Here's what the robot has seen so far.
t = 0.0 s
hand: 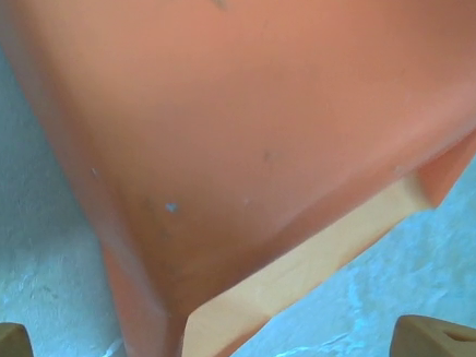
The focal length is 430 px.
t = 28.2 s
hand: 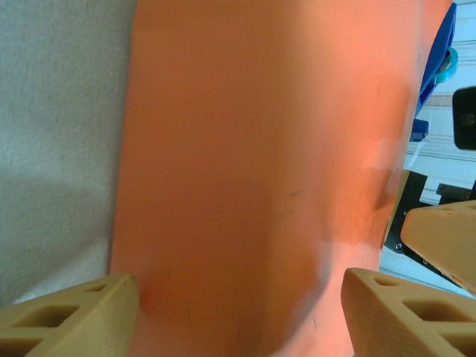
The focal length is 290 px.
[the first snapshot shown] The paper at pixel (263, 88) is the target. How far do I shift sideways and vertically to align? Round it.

0 in right and 2 in up

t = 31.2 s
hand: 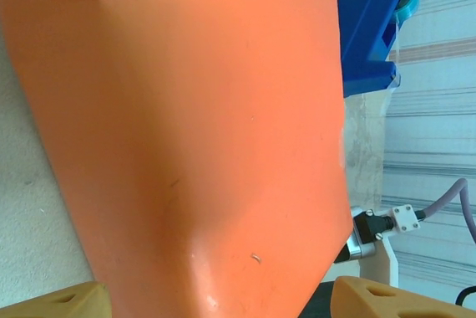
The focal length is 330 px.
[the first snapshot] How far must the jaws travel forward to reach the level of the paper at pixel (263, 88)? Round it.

1 in

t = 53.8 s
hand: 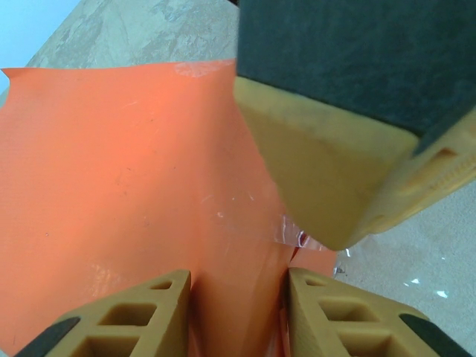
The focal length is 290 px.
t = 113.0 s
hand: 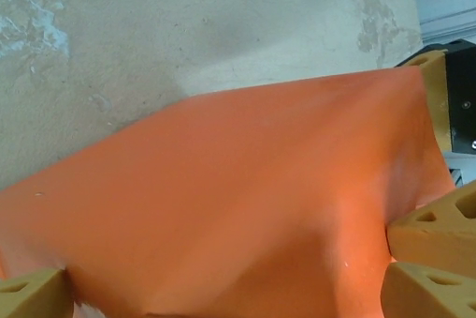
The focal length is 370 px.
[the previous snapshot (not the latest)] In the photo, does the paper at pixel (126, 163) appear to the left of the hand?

yep

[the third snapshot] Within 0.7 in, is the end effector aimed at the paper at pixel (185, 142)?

nope

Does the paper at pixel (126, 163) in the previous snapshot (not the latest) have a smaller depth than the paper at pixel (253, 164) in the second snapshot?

nope

